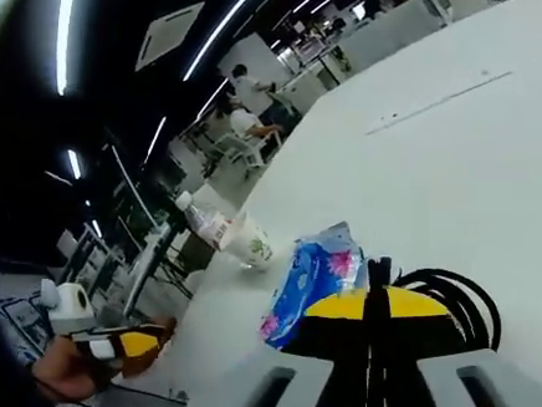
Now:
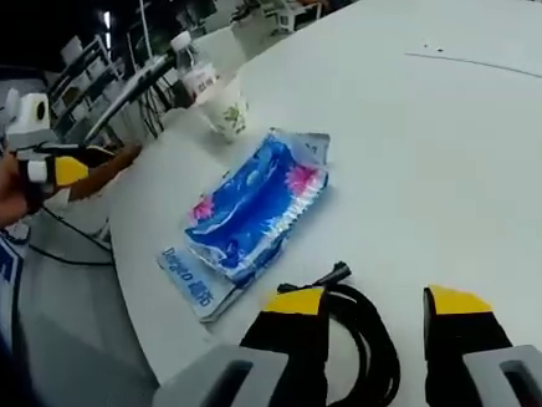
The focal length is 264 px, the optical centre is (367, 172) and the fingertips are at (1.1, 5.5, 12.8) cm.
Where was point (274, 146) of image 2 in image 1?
[308, 248]
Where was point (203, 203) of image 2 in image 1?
[267, 321]
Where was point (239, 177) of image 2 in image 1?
[288, 288]
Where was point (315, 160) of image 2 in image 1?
[346, 243]
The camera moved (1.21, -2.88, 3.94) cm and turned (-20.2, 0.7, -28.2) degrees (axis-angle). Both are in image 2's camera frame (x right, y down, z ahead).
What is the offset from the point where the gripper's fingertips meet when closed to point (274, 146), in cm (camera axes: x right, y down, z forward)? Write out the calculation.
Same point in image 1: (308, 248)
Lens distortion: too large to triangulate
Estimated depth ≈ 23.9 cm
Right of the camera ≈ -8.9 cm
Down from the camera ≈ -2.5 cm
From the fingertips = (right, down, depth) - fingertips = (-8.9, -2.5, 23.9) - (1.1, 5.5, 12.8) = (-10.0, -8.0, 11.1) cm
Between the fingers? no
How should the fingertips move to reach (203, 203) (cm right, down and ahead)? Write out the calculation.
Same point in image 1: (267, 321)
Lens distortion: too large to triangulate
Estimated depth ≈ 23.9 cm
Right of the camera ≈ -17.4 cm
Down from the camera ≈ 3.3 cm
From the fingertips = (right, down, depth) - fingertips = (-17.4, 3.3, 23.9) - (1.1, 5.5, 12.8) = (-18.5, -2.2, 11.1) cm
Between the fingers? no
